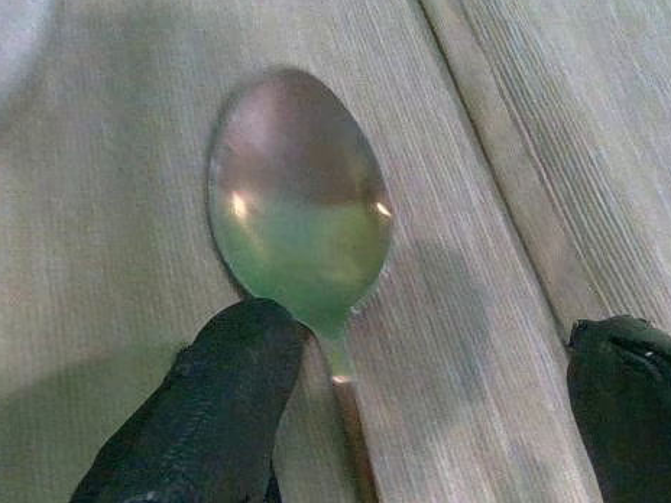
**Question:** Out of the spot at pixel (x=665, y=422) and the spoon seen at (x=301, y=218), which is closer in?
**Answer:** spot at pixel (x=665, y=422)

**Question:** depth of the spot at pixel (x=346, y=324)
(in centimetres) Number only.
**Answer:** 13.9

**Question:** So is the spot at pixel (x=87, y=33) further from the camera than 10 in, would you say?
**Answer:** no

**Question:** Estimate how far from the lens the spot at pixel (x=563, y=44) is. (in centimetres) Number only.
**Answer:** 18.6

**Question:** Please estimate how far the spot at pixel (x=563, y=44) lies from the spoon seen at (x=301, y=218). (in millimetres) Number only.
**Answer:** 109

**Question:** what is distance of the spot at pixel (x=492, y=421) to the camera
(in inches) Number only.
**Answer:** 5.4

